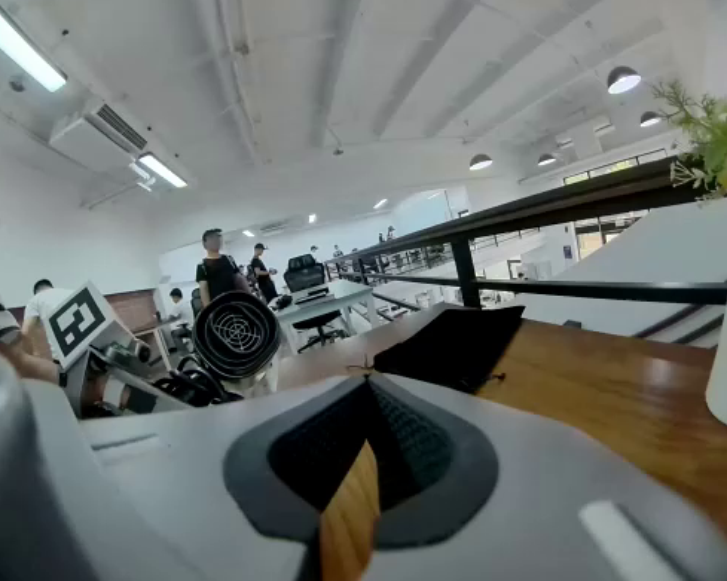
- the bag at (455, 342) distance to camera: 57 centimetres.
